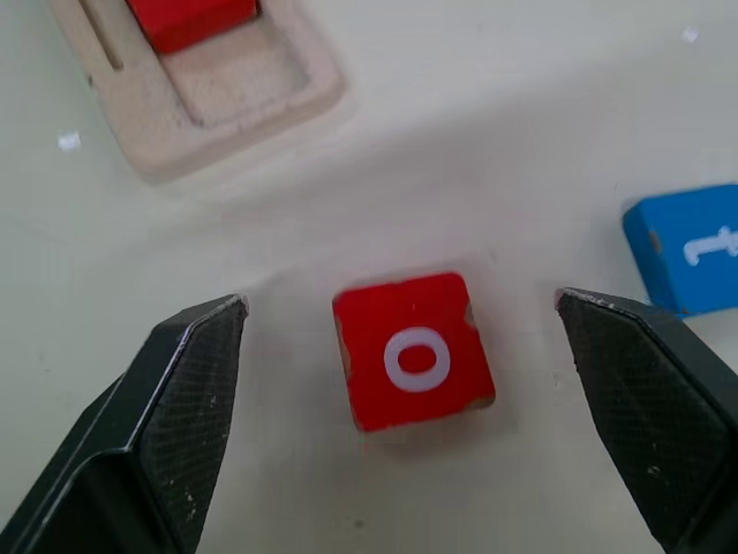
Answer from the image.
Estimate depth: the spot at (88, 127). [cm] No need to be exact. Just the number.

12

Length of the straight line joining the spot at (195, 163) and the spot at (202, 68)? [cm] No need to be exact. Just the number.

3

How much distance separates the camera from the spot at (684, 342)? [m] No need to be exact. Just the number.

0.07

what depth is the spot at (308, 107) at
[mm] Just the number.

124

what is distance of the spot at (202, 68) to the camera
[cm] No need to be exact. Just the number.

12

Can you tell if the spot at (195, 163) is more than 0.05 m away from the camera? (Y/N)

Y

